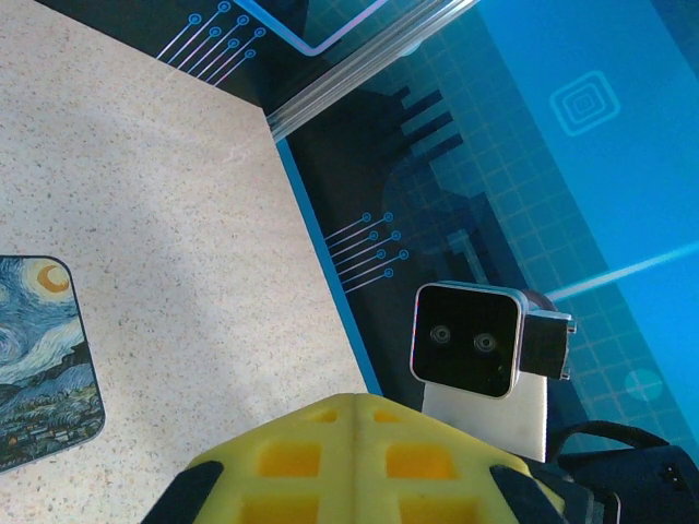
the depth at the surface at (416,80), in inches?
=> about 29.1 in
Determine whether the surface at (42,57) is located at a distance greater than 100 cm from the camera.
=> nope
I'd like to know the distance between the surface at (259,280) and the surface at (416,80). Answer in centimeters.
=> about 44.3 cm
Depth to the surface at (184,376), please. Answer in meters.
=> about 0.432 m
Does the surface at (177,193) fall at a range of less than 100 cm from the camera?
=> yep
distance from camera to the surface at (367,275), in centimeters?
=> about 78.2 cm
